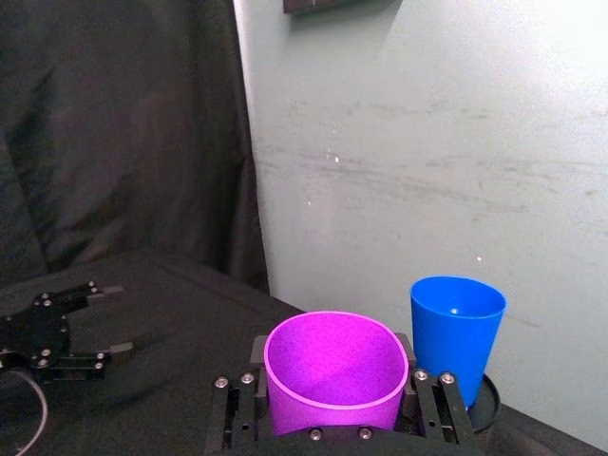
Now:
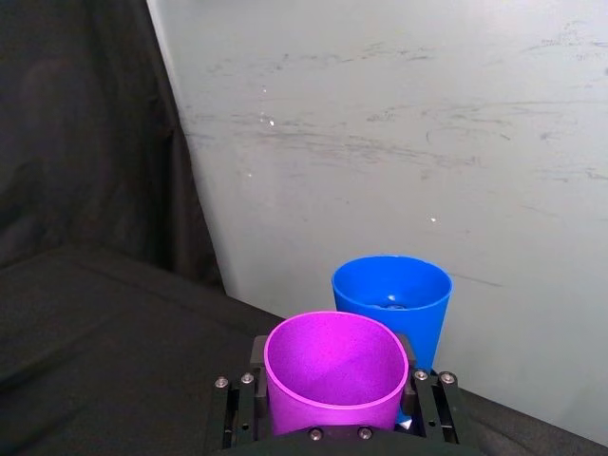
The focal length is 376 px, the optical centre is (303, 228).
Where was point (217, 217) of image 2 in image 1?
[272, 238]
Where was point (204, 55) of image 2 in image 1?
[283, 96]
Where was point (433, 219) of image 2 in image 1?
[479, 259]
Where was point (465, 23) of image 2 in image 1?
[523, 91]
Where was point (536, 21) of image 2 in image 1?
[586, 95]
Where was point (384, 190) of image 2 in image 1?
[435, 228]
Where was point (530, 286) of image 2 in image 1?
[569, 329]
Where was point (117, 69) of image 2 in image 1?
[208, 102]
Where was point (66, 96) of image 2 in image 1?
[166, 121]
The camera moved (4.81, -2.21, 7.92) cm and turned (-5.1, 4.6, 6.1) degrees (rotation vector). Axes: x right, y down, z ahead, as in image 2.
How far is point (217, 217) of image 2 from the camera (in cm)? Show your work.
Same point in image 1: (272, 238)
Lens distortion: small
Corrected for the turn = (272, 238) rotated by (5.1, -4.6, -6.1) degrees = (241, 209)
Parallax in x = 241 - 217 = 24 px
Pixels from centre = 241 - 303 = -62 px
Depth = (focal length * move right - pixels from centre * move ahead) / parallax = (376 * 4.81 - (-62) * 7.92) / 24 = (1808.56 - (-491.04)) / 24 = 2299.6 / 24 = 95.8 cm
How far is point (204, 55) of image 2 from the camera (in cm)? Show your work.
Same point in image 1: (283, 96)
Lens distortion: small
Corrected for the turn = (283, 96) rotated by (5.1, -4.6, -6.1) degrees = (235, 60)
Parallax in x = 235 - 204 = 31 px
Pixels from centre = 235 - 303 = -68 px
Depth = (focal length * move right - pixels from centre * move ahead) / parallax = (376 * 4.81 - (-68) * 7.92) / 31 = (1808.56 - (-538.56)) / 31 = 2347.12 / 31 = 75.7 cm
